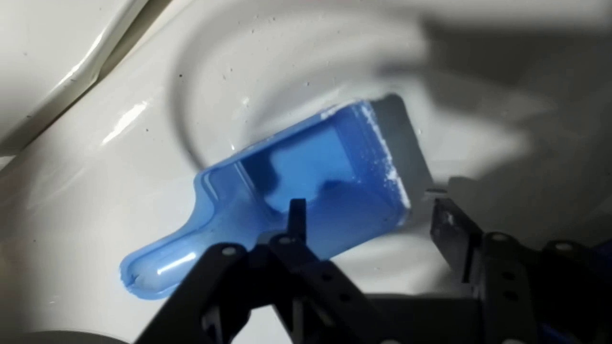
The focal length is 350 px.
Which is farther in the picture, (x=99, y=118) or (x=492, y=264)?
(x=99, y=118)

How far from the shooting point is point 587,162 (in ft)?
0.68

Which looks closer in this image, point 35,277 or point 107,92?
point 107,92

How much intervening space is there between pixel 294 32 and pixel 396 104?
0.06 metres

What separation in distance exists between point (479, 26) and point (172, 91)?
158mm

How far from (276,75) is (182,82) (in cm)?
4.7

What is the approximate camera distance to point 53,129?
18.0cm

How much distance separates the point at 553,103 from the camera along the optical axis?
195 millimetres

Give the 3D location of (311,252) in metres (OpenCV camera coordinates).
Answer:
(0.001, 0.026, 0.114)

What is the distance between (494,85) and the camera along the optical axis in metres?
0.19

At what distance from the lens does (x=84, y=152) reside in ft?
0.60

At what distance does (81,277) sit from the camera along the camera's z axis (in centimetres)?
19.9

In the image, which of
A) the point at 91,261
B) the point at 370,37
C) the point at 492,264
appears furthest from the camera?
the point at 91,261

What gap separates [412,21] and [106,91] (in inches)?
6.17

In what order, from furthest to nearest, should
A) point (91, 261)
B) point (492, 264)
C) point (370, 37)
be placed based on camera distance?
point (91, 261)
point (370, 37)
point (492, 264)

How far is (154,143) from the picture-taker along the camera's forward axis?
182mm

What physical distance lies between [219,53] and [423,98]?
10.7cm

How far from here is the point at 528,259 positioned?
11.4cm

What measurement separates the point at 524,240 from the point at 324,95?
0.510 ft

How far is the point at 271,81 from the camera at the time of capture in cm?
17.7

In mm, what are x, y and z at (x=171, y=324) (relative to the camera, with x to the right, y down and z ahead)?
(-33, 36, 84)

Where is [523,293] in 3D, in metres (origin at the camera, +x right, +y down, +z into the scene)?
(0.054, 0.030, 0.088)
